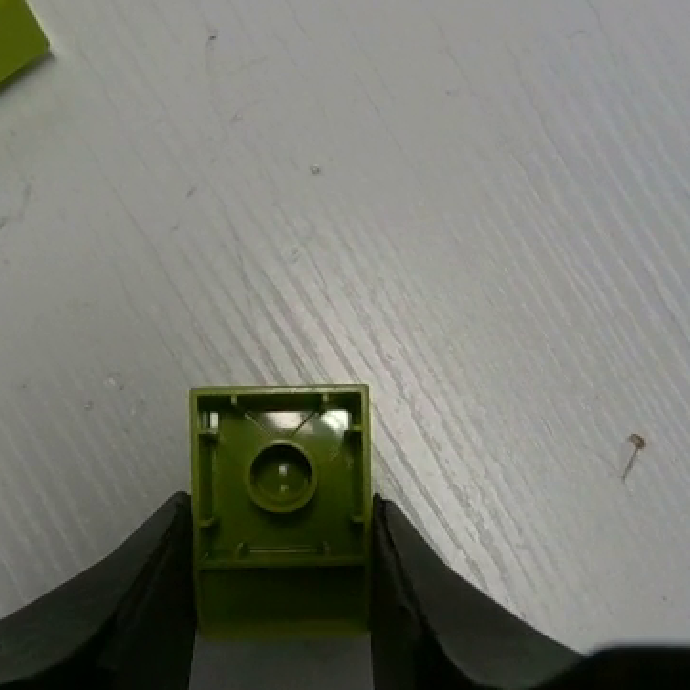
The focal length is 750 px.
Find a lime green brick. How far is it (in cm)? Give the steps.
Position in the image: (278, 453)
Edges: (280, 388), (280, 635)
Size in pixels = 635 − 388 = 247 px
True size ≈ 4.4 cm
Depth = focal length × true size ÷ size in pixels = 750 × 4.4 ÷ 247 = 13.4 cm
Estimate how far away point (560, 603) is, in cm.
15.3
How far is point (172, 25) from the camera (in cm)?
16.1
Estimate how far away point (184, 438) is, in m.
0.154
